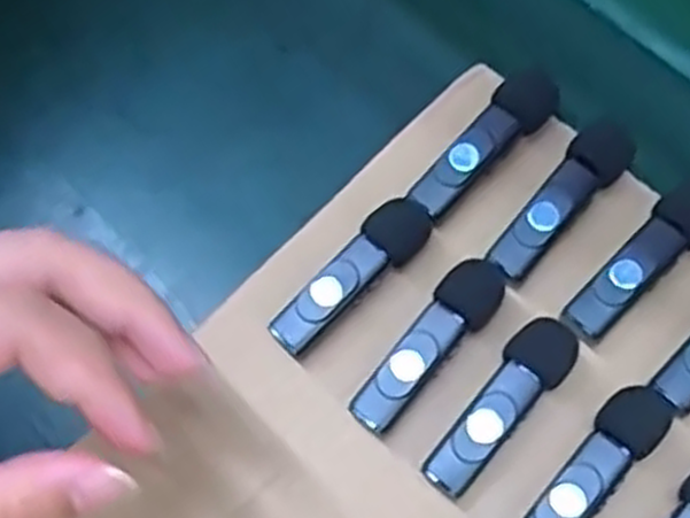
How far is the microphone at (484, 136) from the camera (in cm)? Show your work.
Opposite edges: (419, 204), (548, 76)
Physical size across the line of sight ≈ 6.2 cm
Apparent size = sqrt((548 - 419)^2 + (204 - 76)^2) = 182 px
Focal length ≈ 900 px
Depth = focal length * physical size / apparent size = 900 * 6.2 / 182 = 30.7 cm
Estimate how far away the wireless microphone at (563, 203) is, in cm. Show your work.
Opposite edges: (623, 128), (495, 264)
Physical size across the line of sight ≈ 6.2 cm
Apparent size = sqrt((623 - 495)^2 + (264 - 128)^2) = 187 px
Depth = focal length * physical size / apparent size = 900 * 6.2 / 187 = 29.8 cm
